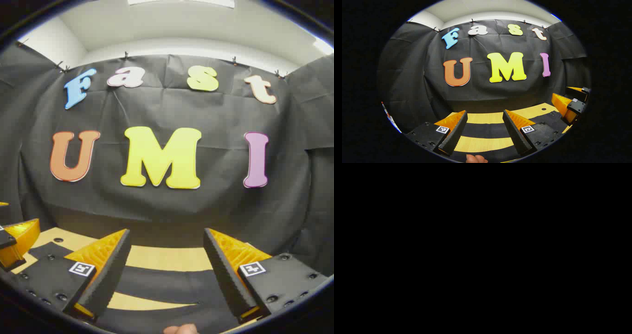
The dark denim jeans at (485, 130) lie at roughly 36cm from the camera.
Taking depth into account, pixel (435, 105) and the dark denim jeans at (485, 130) are 65cm apart.
Of the pale wooden bench at (482, 118) and pixel (435, 105), the shallower in depth is the pale wooden bench at (482, 118).
Looking at pixel (484, 121) and pixel (435, 119), the one further back is pixel (435, 119).
The picture puts pixel (435, 124) at a depth of 6cm.
The real-world distance between pixel (467, 80) and pixel (484, 121) is approximately 43cm.
Pixel (467, 80) sits 64cm from the camera.
From where the picture was taken, pixel (502, 70) is about 62cm away.
